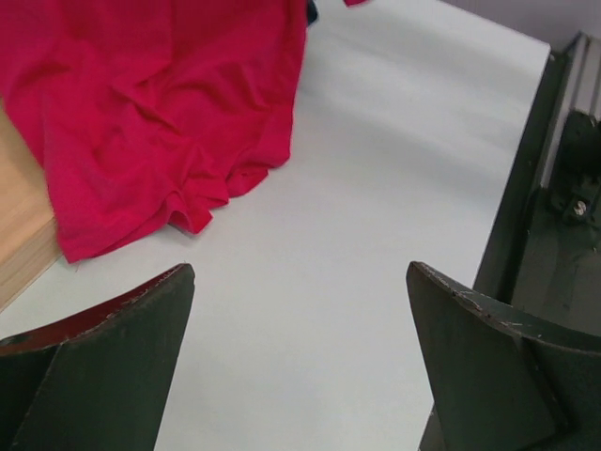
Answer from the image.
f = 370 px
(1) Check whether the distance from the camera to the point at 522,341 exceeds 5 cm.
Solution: yes
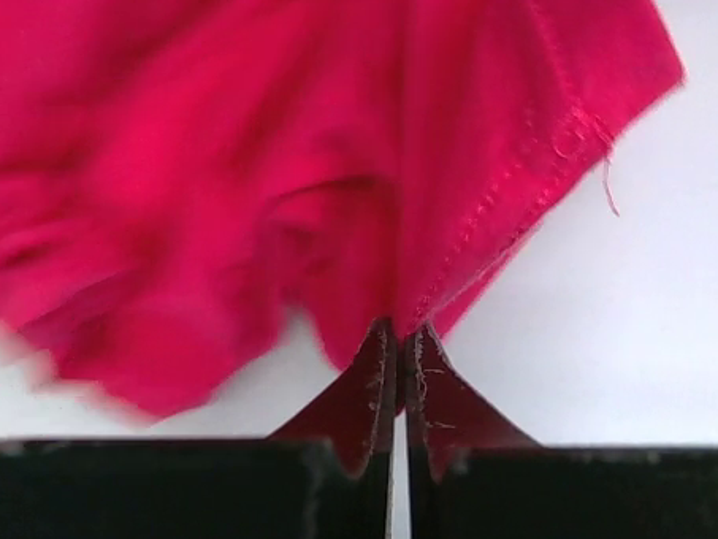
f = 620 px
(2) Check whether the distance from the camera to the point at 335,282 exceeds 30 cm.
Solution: no
